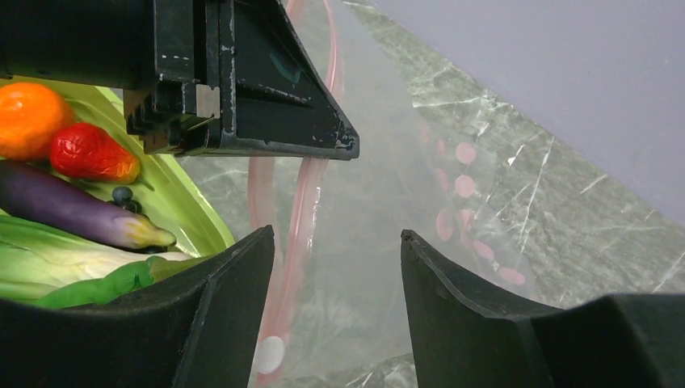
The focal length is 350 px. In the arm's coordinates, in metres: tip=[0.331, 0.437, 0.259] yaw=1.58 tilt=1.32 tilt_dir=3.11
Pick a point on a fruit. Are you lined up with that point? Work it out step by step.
Fruit: at (36, 112)
Where the gripper would land if lowered straight down: (311, 311)
Gap right in the image ≈ -0.282 m
Gap up in the image ≈ 0.173 m
Image right, in the arm's axes = (cos(yaw), sin(yaw)) = (cos(1.58), sin(1.58)) = (-0.009, 1.000)
Image up, in the arm's axes = (-sin(yaw), cos(yaw)) = (-1.000, -0.009)
Move = gap right × image right + gap up × image up = -0.282 × (-0.009, 1.000) + 0.173 × (-1.000, -0.009) = (-0.170, -0.284) m
Target = tip + move = (0.331, 0.437) + (-0.170, -0.284) = (0.161, 0.153) m
Length of the move = √((-0.170)² + (-0.284)²) = 0.331 m
Lined up (within 0.02 m)? 0.331 ≥ 0.02, so no
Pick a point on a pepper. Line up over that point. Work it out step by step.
Pepper: at (89, 157)
Where the gripper would land if lowered straight down: (311, 311)
Gap right in the image ≈ -0.229 m
Gap up in the image ≈ 0.133 m
Image right, in the arm's axes = (cos(yaw), sin(yaw)) = (cos(1.58), sin(1.58)) = (-0.009, 1.000)
Image up, in the arm's axes = (-sin(yaw), cos(yaw)) = (-1.000, -0.009)
Move = gap right × image right + gap up × image up = -0.229 × (-0.009, 1.000) + 0.133 × (-1.000, -0.009) = (-0.131, -0.230) m
Target = tip + move = (0.331, 0.437) + (-0.131, -0.230) = (0.200, 0.207) m
Length of the move = √((-0.131)² + (-0.230)²) = 0.265 m
Lined up to begin with (within 0.02 m)? 0.265 ≥ 0.02, so no
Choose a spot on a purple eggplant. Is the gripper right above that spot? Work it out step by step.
Purple eggplant: at (41, 198)
Where the gripper would land if lowered straight down: (311, 311)
Gap right in the image ≈ -0.249 m
Gap up in the image ≈ 0.083 m
Image right, in the arm's axes = (cos(yaw), sin(yaw)) = (cos(1.58), sin(1.58)) = (-0.009, 1.000)
Image up, in the arm's axes = (-sin(yaw), cos(yaw)) = (-1.000, -0.009)
Move = gap right × image right + gap up × image up = -0.249 × (-0.009, 1.000) + 0.083 × (-1.000, -0.009) = (-0.081, -0.250) m
Target = tip + move = (0.331, 0.437) + (-0.081, -0.250) = (0.250, 0.187) m
Length of the move = √((-0.081)² + (-0.250)²) = 0.263 m
Lined up (within 0.02 m)? 0.263 ≥ 0.02, so no
